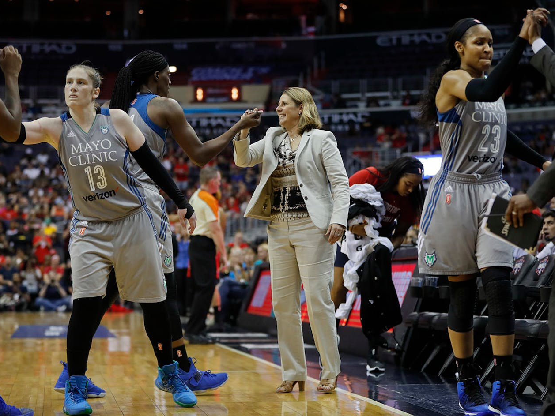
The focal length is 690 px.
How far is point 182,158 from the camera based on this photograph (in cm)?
2600

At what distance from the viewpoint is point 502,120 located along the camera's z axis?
3.84 meters

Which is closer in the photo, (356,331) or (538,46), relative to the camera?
(538,46)

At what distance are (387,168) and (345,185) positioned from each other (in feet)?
4.40

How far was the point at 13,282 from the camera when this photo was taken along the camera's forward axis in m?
15.6

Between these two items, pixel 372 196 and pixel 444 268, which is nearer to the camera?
pixel 444 268

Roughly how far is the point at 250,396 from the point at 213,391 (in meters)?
0.33

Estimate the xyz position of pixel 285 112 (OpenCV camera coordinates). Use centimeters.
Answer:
(5, -67, 482)

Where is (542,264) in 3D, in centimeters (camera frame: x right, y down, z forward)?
(184, 39, 478)

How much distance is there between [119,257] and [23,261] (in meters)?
13.5

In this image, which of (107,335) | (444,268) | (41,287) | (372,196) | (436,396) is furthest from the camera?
(41,287)

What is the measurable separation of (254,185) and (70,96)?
67.0ft

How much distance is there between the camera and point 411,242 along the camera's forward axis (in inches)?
314

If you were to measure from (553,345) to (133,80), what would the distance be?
9.73 ft

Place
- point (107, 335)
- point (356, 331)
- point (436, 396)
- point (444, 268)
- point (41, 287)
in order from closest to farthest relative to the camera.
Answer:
point (444, 268) < point (436, 396) < point (356, 331) < point (107, 335) < point (41, 287)

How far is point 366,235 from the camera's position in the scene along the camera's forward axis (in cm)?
585

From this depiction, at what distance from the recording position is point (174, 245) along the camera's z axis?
11.4 metres

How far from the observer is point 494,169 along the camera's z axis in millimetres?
3810

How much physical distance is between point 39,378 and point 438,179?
337 cm

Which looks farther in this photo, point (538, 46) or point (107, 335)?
point (107, 335)

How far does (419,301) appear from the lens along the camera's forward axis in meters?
6.00

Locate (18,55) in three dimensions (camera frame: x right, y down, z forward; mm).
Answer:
(-1301, -766, 3484)

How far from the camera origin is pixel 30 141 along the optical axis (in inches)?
147
